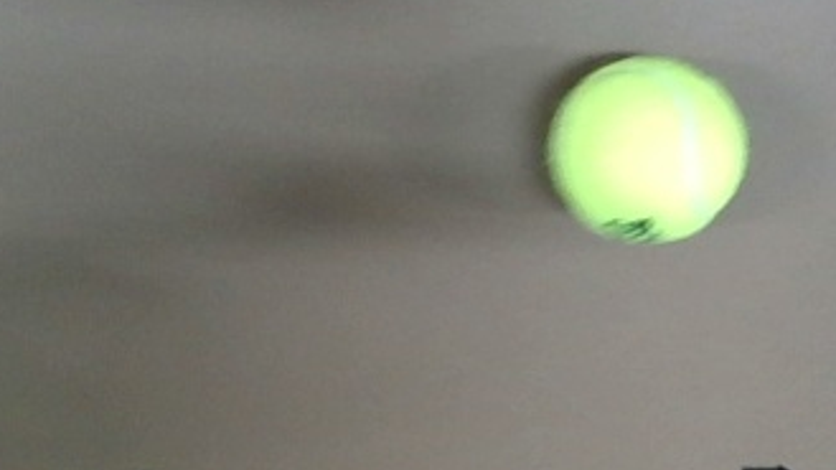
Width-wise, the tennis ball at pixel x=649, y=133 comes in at 7 centimetres.
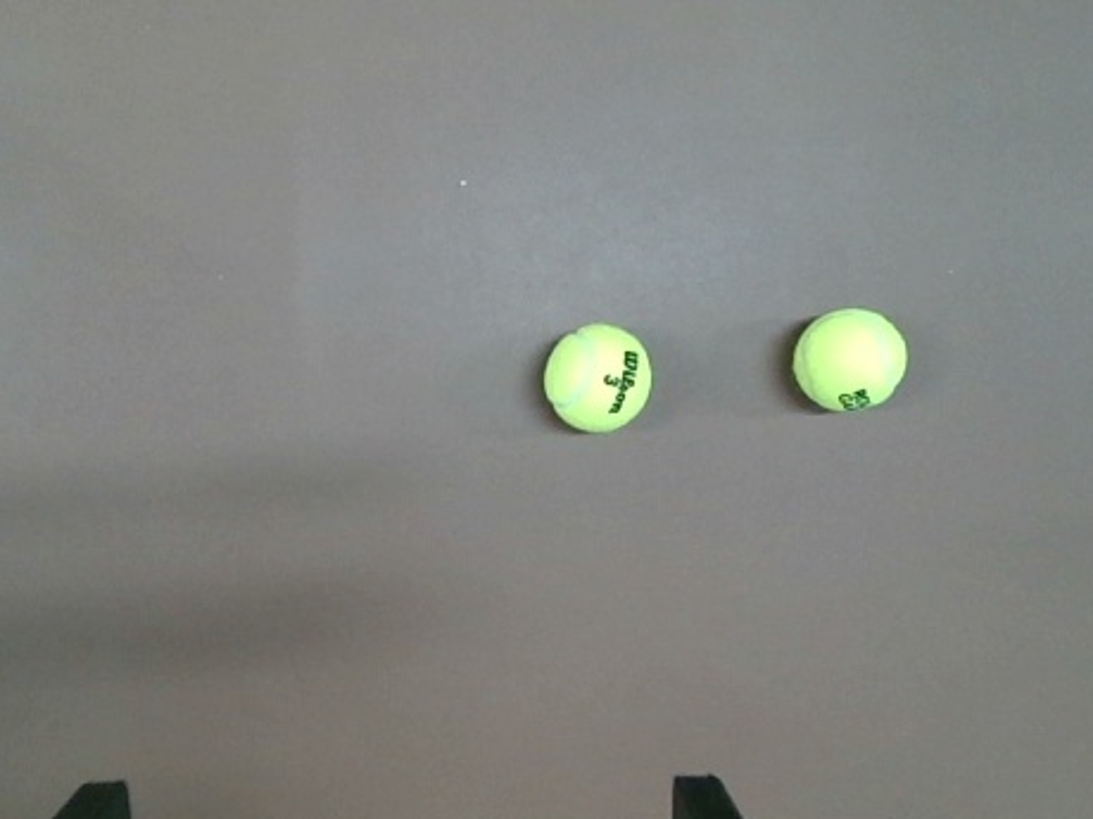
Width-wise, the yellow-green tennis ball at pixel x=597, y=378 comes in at 7 centimetres.
